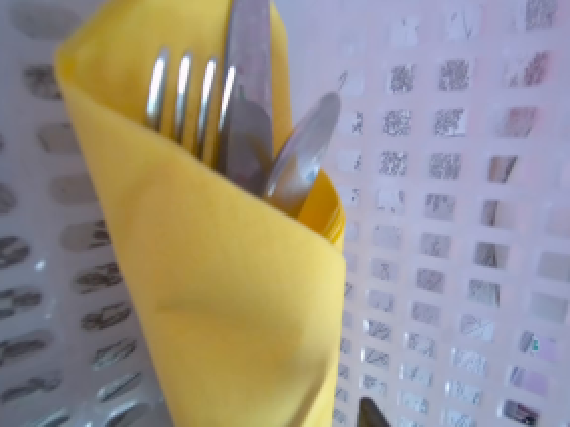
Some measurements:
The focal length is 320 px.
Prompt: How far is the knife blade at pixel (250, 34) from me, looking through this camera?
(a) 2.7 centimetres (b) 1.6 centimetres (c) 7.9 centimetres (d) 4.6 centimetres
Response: c

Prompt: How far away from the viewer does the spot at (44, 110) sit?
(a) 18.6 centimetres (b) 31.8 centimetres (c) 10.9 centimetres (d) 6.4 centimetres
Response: d

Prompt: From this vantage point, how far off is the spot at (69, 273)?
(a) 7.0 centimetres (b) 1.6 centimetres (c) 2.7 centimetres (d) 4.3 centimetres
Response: a

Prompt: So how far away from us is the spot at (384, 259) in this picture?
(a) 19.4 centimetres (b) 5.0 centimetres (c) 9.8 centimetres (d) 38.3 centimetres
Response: c

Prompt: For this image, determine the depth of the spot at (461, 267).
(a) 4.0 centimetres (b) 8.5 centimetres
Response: b

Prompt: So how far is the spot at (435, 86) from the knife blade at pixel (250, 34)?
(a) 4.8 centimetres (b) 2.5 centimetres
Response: a

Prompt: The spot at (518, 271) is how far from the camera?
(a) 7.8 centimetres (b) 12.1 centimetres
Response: a

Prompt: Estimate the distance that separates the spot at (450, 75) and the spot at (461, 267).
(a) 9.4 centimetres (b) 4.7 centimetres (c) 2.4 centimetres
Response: b

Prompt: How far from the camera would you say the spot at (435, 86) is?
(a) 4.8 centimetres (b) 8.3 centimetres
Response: b

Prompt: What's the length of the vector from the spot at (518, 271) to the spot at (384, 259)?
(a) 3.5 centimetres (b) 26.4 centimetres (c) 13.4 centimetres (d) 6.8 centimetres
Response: a

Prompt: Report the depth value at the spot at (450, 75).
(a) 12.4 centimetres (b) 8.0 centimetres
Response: b

